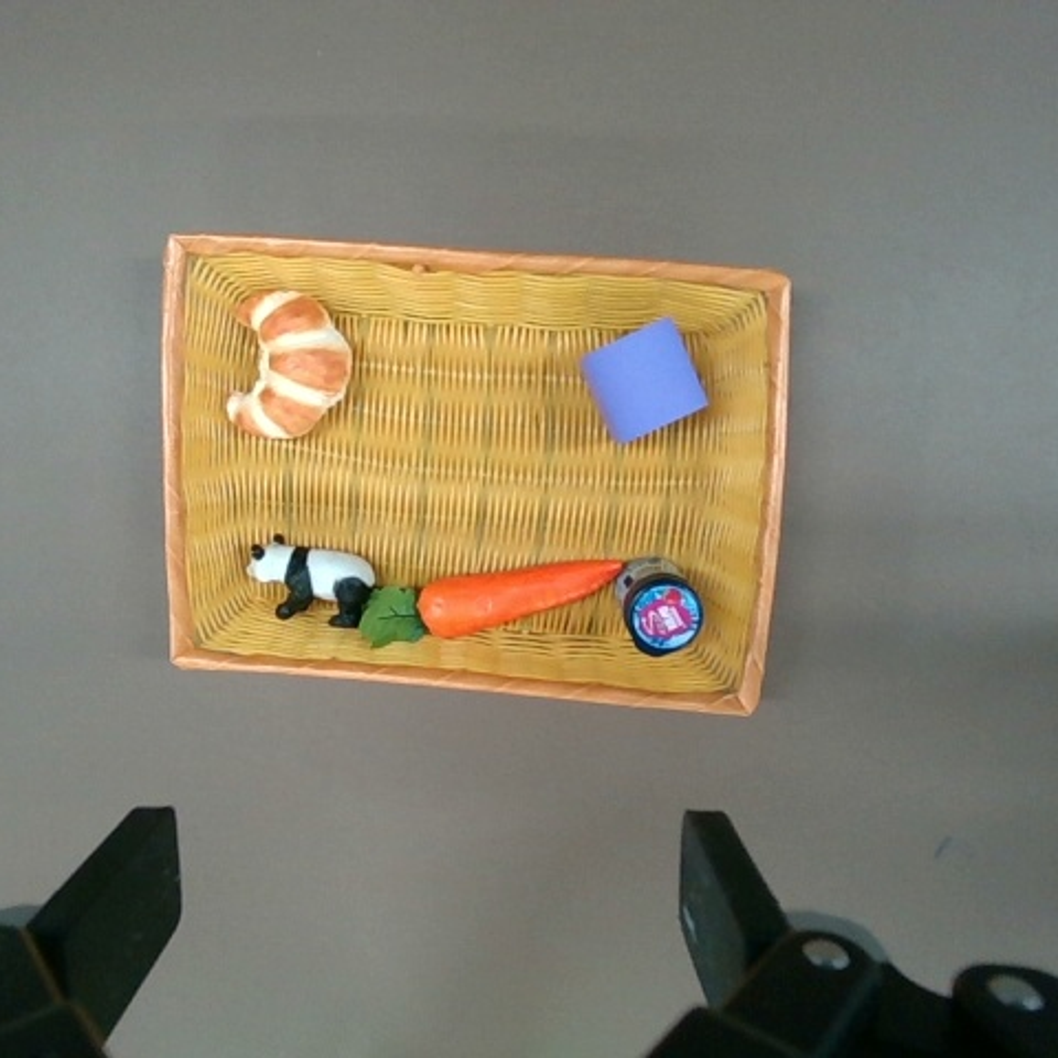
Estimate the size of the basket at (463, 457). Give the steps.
Real size ~ 39.9 cm
Opposite edges: (167, 454), (780, 492)
Size in the image = sqrt((780 - 167)**2 + (492 - 454)**2) = 614 px
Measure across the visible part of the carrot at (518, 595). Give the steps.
Real size ~ 13.4 cm
Opposite edges: (420, 612), (611, 580)
Size in the image = sqrt((611 - 420)**2 + (612 - 580)**2) = 194 px
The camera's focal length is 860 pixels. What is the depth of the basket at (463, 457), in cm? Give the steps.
Distance = focal length * real size / size in the image = 860 * 39.9 / 614 = 55.9 cm
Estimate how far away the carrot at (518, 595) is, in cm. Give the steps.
Distance = focal length * real size / size in the image = 860 * 13.4 / 194 = 59.4 cm
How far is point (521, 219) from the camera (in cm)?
59.0
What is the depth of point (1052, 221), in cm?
57.2
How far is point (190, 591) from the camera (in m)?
0.586
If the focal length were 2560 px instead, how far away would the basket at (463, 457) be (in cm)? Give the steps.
Distance = focal length * real size / size in the image = 2560 * 39.9 / 614 = 166.4 cm
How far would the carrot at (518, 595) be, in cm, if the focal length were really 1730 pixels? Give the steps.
Distance = focal length * real size / size in the image = 1730 * 13.4 / 194 = 119.5 cm
